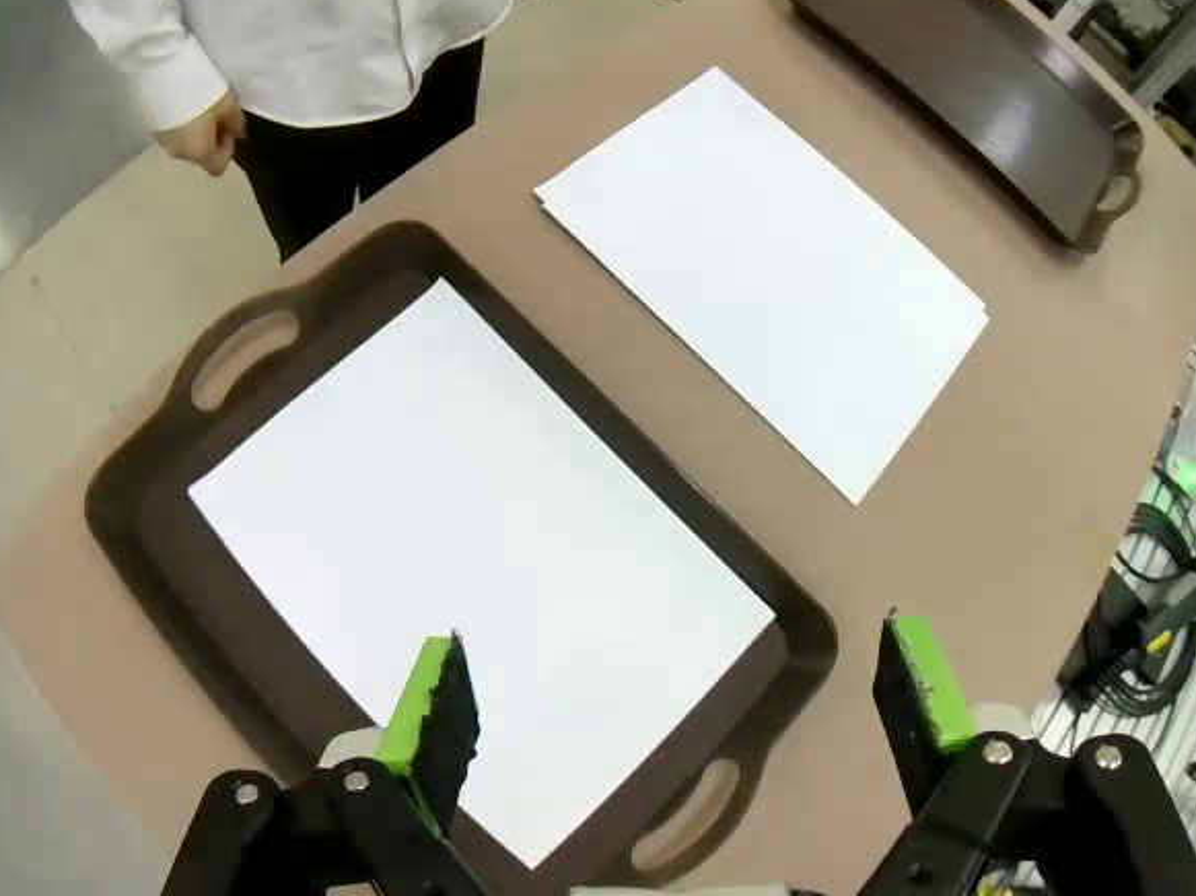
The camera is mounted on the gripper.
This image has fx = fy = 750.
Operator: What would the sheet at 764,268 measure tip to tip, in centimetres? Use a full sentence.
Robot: The longest side of the sheet at 764,268 is approximately 31.0 cm.
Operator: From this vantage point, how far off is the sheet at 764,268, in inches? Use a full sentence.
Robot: Looking through the camera, the sheet at 764,268 is about 20.8 in away.
